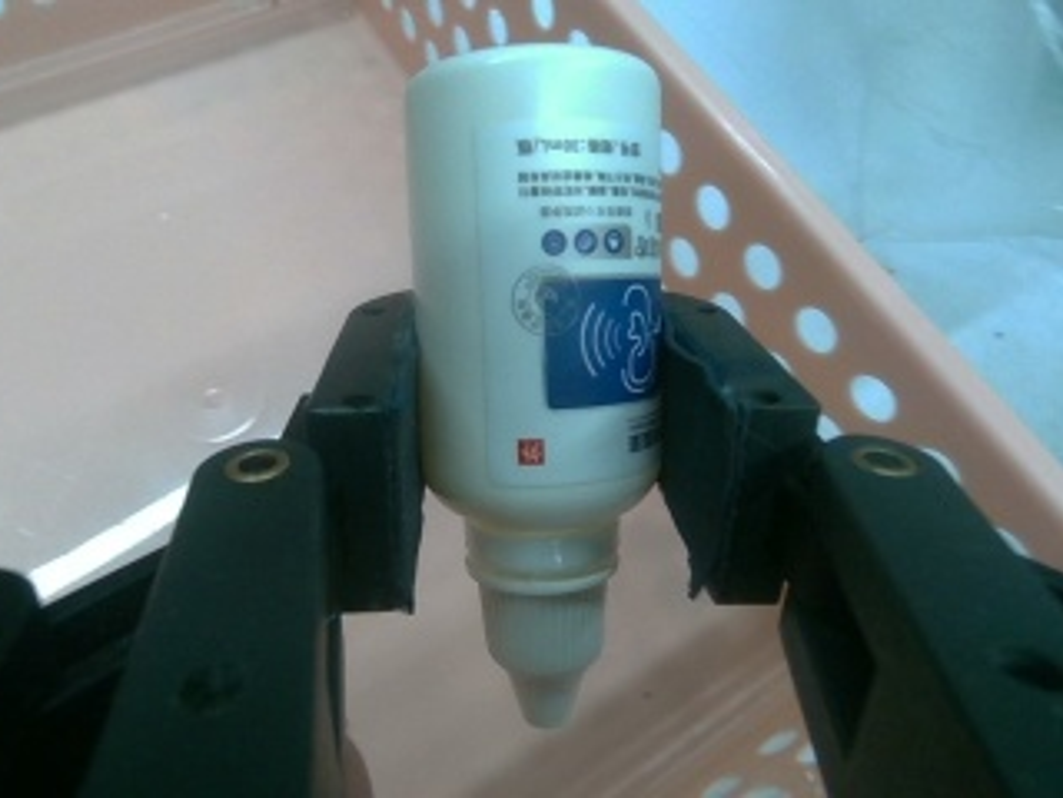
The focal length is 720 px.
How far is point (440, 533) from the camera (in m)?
0.176
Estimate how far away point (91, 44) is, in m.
0.223
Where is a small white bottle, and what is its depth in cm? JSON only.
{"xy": [536, 114], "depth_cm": 7.2}
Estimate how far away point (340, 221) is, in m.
0.209
